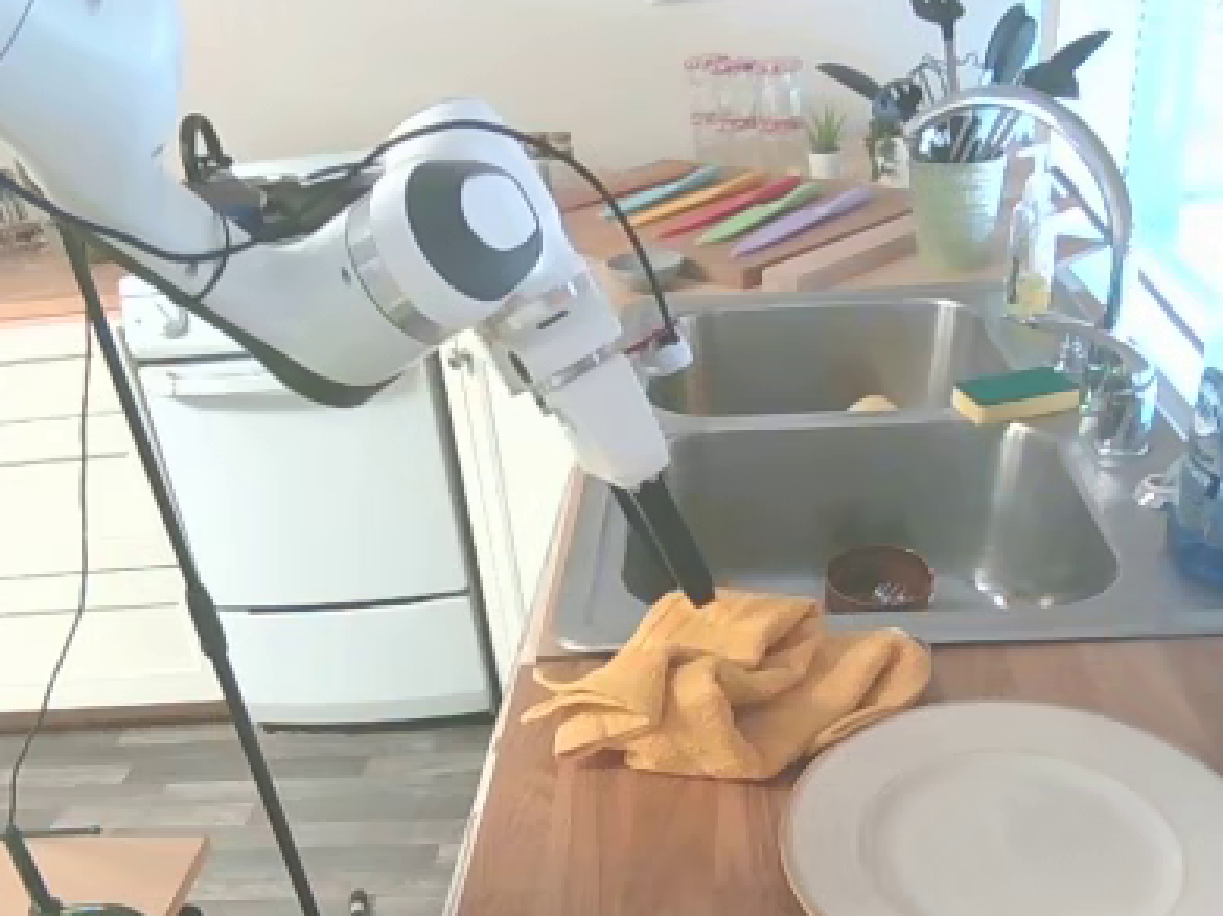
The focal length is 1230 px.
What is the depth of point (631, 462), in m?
0.741
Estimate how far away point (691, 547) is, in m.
0.804
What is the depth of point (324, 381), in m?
0.750
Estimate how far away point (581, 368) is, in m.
0.744
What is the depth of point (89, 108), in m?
0.537
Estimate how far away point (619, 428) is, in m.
0.737
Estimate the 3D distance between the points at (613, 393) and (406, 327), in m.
0.127
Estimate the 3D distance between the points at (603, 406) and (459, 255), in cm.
12.2
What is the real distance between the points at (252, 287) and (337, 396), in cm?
8.4
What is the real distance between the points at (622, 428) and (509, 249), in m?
0.121
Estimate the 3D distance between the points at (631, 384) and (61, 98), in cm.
33.5
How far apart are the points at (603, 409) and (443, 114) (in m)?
0.205
